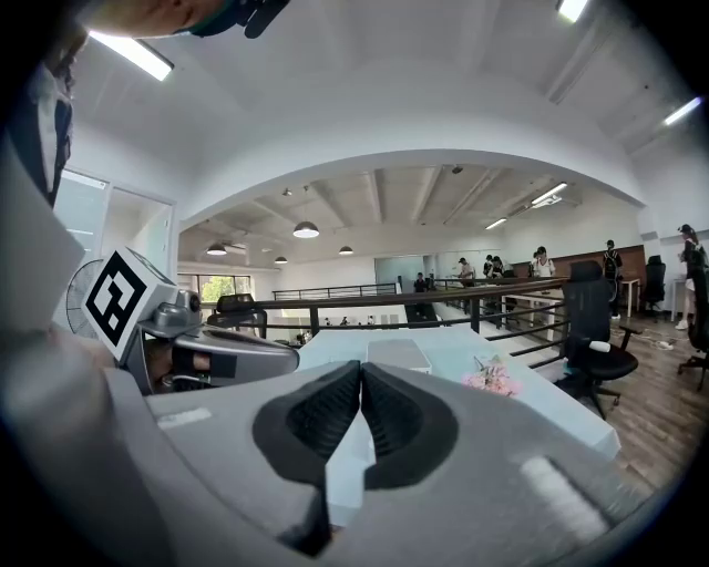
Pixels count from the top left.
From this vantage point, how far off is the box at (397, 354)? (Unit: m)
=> about 0.59 meters
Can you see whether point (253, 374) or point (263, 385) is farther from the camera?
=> point (253, 374)
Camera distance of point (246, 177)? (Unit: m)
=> about 1.57 meters
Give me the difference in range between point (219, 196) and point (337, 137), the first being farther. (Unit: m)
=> about 0.27 meters
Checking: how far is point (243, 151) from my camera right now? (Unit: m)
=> about 1.58 meters
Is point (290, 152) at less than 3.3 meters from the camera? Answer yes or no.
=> yes
